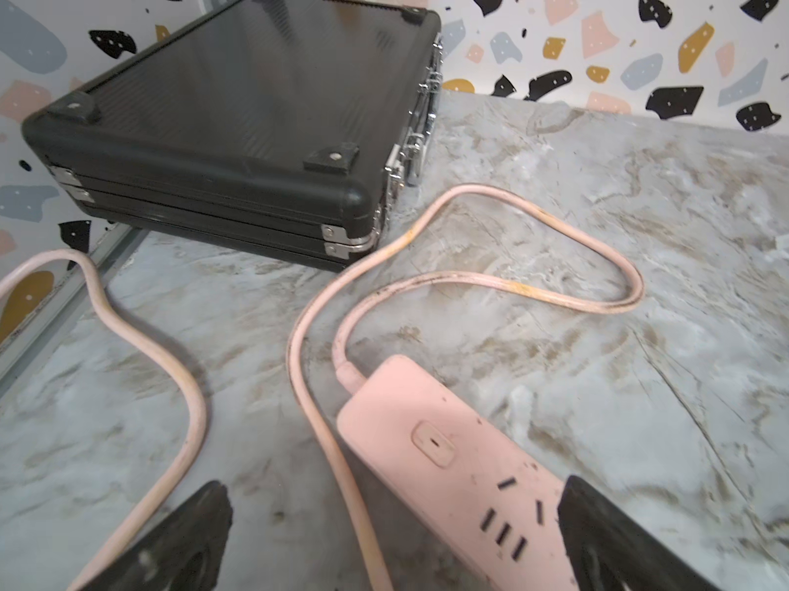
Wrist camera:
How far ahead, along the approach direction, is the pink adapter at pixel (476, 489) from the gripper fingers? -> About 2.0 cm, forward only.
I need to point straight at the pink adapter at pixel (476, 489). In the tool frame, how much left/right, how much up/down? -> It's 3.1 cm to the right and 2.6 cm down in the gripper's frame.
